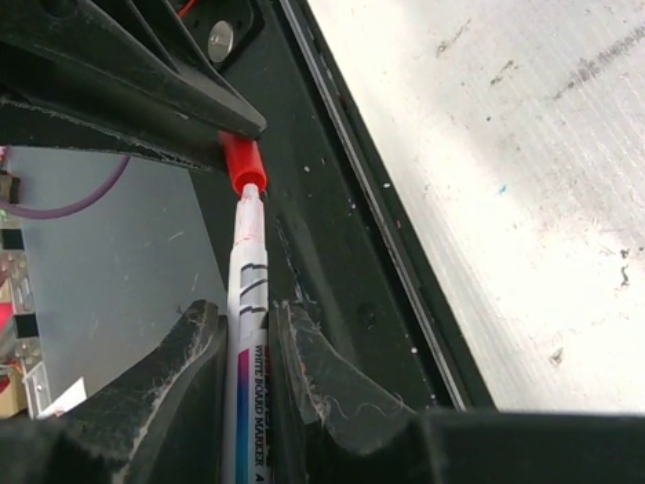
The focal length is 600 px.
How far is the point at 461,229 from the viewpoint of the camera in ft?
0.982

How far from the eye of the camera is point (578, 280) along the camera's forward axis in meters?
0.261

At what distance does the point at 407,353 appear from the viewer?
32.2cm

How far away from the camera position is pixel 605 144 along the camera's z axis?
25.3 cm

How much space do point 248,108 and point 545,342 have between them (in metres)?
0.165

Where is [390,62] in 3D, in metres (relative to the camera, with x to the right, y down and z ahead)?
(0.036, -0.097, 0.330)

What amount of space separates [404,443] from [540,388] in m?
0.259

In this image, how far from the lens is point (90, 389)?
23.37 inches

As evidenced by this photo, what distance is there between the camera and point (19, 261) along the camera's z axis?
0.744 m

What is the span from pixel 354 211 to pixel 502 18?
12.4 centimetres

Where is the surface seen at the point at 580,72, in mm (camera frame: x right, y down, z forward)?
(107, -71, 260)

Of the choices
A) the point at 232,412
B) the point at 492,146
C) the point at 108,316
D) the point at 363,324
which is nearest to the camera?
the point at 232,412

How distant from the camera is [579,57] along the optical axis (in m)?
0.261

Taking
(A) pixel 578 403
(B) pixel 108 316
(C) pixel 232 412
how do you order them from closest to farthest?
(C) pixel 232 412, (A) pixel 578 403, (B) pixel 108 316

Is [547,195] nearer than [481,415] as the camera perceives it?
No

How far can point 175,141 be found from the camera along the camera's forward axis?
7.64 inches

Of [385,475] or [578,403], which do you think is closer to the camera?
[385,475]

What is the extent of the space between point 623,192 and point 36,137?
0.218m

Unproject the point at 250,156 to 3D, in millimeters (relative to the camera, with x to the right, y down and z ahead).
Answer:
(-24, -28, 194)

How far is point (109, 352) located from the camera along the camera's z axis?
0.563 meters

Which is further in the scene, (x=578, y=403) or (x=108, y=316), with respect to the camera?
(x=108, y=316)

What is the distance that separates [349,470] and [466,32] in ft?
0.949

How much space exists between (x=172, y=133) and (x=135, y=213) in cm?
35.3
